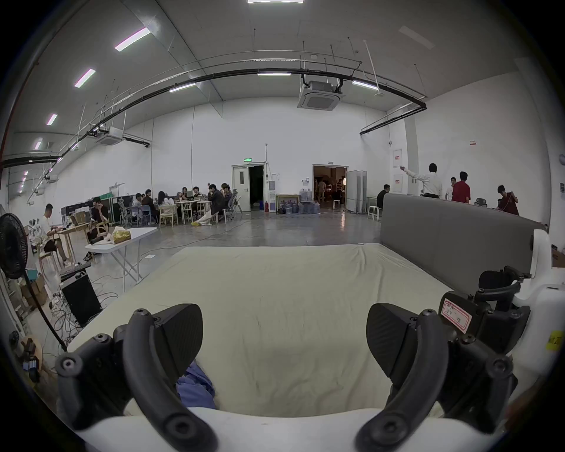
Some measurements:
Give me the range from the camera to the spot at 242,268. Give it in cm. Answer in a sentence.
The spot at 242,268 has a depth from the camera of 113.3 cm.
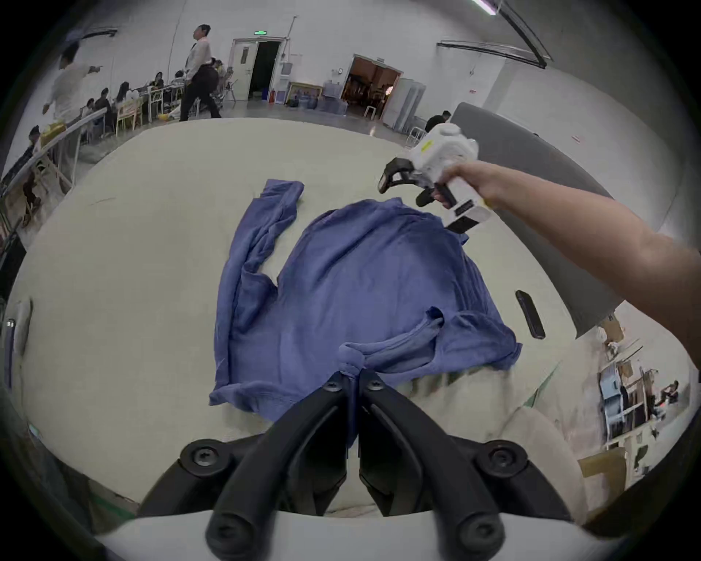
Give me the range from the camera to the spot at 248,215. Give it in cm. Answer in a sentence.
The spot at 248,215 has a depth from the camera of 33.9 cm.
